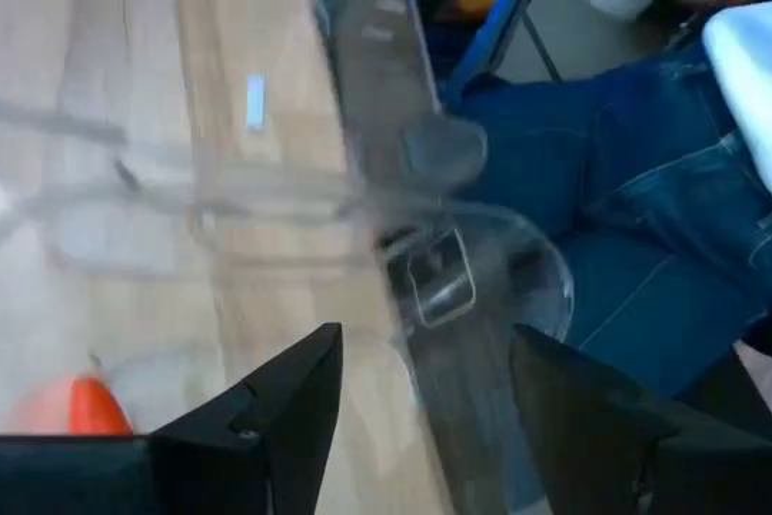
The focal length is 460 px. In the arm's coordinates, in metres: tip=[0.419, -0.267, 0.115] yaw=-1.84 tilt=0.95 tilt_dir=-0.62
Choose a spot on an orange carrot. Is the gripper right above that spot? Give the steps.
Orange carrot: pixel (96, 415)
Going straight down, the gripper lands at: (292, 430)
Offset right in the image ≈ -0.077 m
Offset up in the image ≈ -0.004 m
Image right, in the arm's axes = (cos(yaw), sin(yaw)) = (cos(-1.84), sin(-1.84)) = (-0.266, -0.964)
Image up, in the arm's axes = (-sin(yaw), cos(yaw)) = (0.964, -0.266)
Move = offset right × image right + offset up × image up = -0.077 × (-0.266, -0.964) + (-0.004) × (0.964, -0.266) = (0.017, 0.075) m
Target = tip + move = (0.419, -0.267) + (0.017, 0.075) = (0.436, -0.192) m
Distance to move = √(0.017² + 0.075²) = 0.077 m
Lined up (within 0.02 m)? 0.077 ≥ 0.02, so no
